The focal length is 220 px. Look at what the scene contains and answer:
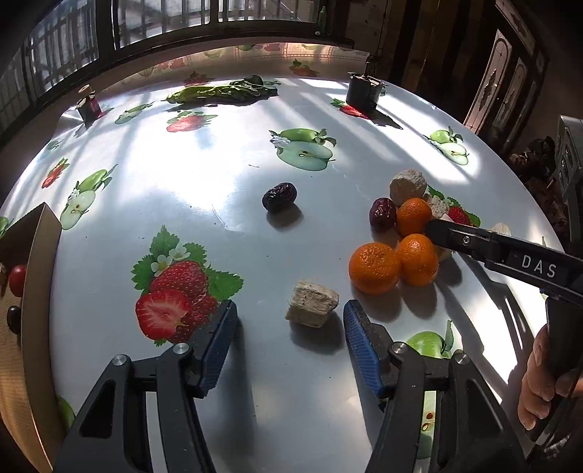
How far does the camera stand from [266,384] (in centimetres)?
10.1

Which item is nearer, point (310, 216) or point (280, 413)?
point (280, 413)

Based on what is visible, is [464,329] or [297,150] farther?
[297,150]

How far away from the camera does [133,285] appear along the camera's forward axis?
0.402ft

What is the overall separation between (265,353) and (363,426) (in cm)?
7.1

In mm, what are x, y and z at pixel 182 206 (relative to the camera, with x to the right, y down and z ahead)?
(-87, -31, 163)

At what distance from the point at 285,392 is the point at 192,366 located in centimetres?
5.6

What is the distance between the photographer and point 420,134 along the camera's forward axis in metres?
0.29

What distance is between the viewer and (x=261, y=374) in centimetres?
10.4

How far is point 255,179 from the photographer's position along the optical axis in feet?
0.61

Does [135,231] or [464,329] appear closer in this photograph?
[464,329]

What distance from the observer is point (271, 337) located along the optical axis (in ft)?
0.38

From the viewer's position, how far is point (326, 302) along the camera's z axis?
0.11m

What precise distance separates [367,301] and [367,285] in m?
0.02

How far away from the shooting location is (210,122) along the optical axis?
250 millimetres

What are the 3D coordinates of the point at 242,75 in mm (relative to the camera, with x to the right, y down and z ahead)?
(-114, -401, 408)

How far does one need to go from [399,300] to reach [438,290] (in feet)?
0.13

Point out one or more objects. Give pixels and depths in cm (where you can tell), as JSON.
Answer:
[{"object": "dark date", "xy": [280, 197], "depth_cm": 15.5}, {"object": "small jar", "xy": [88, 104]}, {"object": "beige chunk", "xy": [312, 304], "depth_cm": 10.5}, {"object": "cardboard tray", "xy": [35, 291]}, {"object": "red fruit", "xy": [17, 280]}, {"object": "red date", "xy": [383, 213], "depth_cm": 15.2}]
